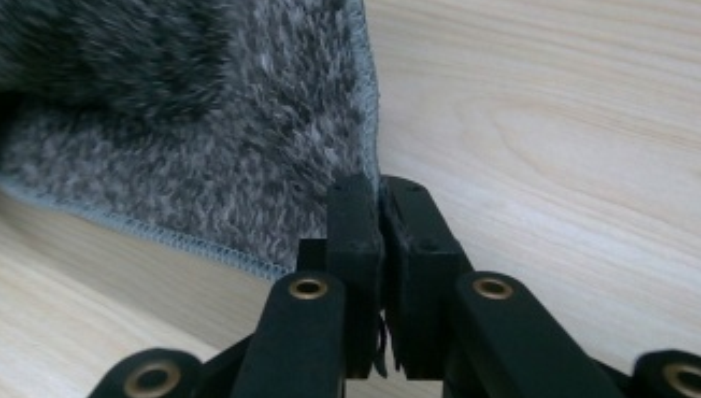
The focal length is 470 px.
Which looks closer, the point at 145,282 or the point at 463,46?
the point at 145,282

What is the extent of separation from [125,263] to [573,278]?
14.6 cm

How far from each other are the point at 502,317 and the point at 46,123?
181 mm

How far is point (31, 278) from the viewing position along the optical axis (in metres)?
0.156

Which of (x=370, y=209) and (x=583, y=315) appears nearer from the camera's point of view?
(x=370, y=209)

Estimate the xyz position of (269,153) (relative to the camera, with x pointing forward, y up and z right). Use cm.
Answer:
(15.5, 1.5, -2.7)

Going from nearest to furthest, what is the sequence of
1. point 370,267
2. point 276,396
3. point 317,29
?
point 276,396 < point 370,267 < point 317,29

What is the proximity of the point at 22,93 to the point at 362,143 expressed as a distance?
145 millimetres

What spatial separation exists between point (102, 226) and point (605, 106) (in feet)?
0.621

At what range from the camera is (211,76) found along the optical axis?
166 millimetres

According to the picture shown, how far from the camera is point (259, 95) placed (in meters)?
0.156

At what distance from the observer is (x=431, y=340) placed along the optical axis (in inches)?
3.18

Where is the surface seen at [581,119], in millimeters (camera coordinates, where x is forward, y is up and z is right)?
(174, 29, 85)

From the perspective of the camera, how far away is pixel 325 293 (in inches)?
2.79

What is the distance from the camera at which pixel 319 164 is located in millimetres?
139

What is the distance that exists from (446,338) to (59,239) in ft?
0.479

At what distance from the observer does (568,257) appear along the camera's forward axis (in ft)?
0.496

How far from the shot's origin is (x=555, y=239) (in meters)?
0.154

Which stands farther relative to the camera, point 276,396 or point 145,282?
point 145,282

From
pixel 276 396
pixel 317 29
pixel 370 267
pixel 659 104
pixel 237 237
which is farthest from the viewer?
pixel 659 104

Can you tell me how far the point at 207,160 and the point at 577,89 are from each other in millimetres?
141

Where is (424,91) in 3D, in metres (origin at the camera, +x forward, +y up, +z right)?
(0.183, 0.042, 0.029)

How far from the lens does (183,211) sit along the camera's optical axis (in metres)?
0.158
